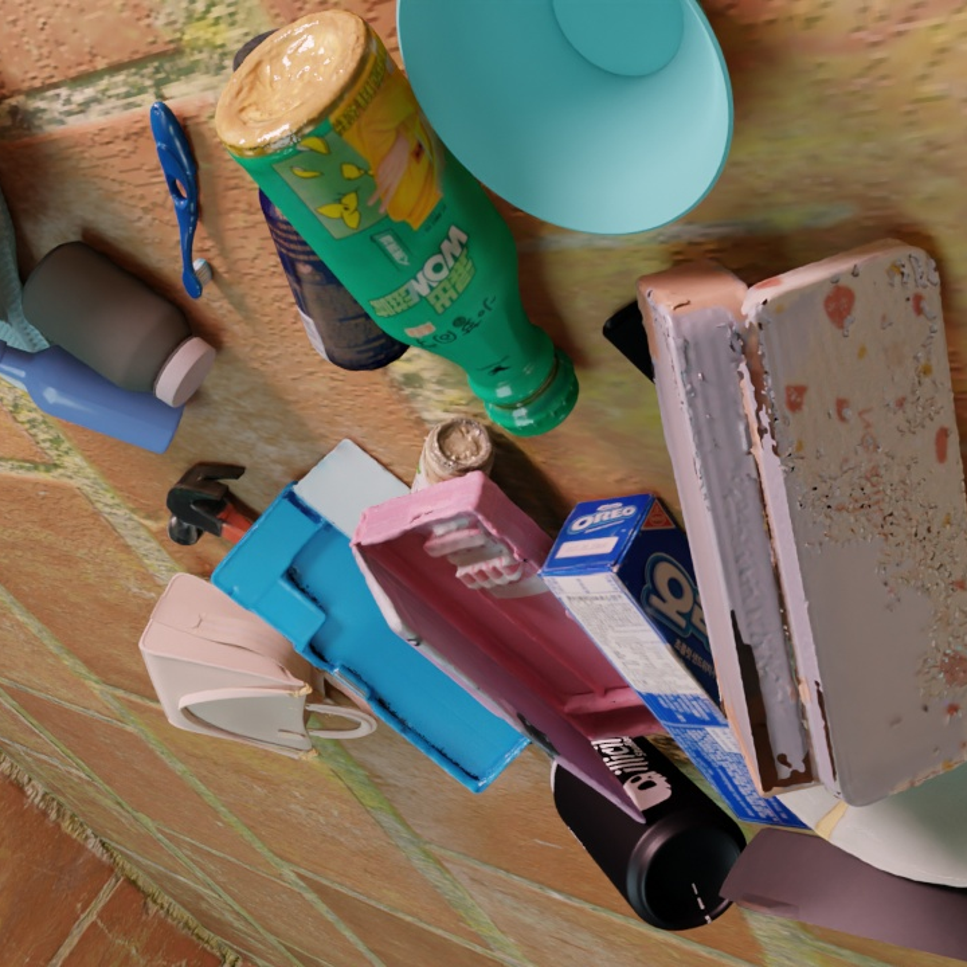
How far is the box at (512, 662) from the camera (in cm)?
68.5
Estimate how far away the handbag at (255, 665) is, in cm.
108.6
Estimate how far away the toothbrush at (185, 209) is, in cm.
64.3
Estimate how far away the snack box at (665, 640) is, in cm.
67.5
